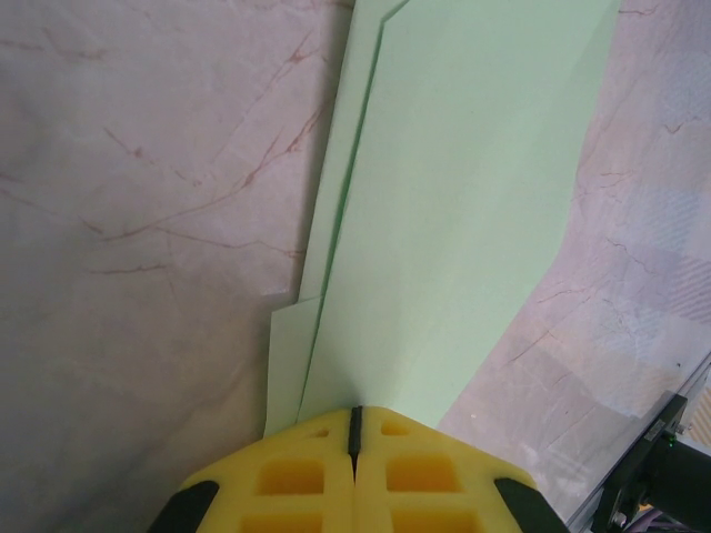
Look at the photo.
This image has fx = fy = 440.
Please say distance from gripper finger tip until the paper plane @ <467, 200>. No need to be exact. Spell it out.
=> fifty-six millimetres
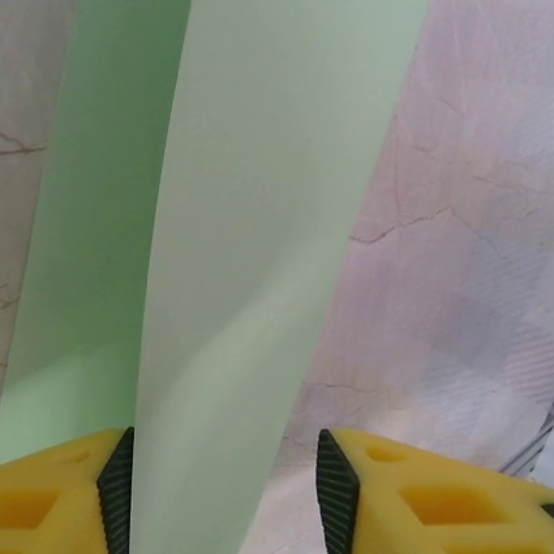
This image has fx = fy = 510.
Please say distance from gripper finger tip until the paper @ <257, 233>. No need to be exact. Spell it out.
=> sixty millimetres
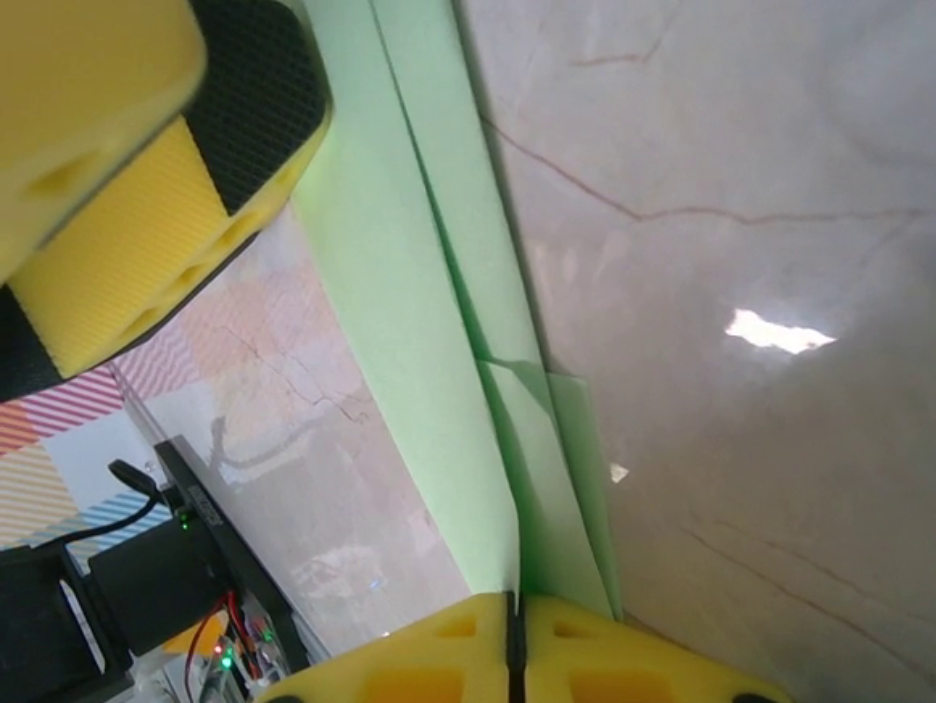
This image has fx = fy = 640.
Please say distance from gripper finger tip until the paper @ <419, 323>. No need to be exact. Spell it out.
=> forty-seven millimetres
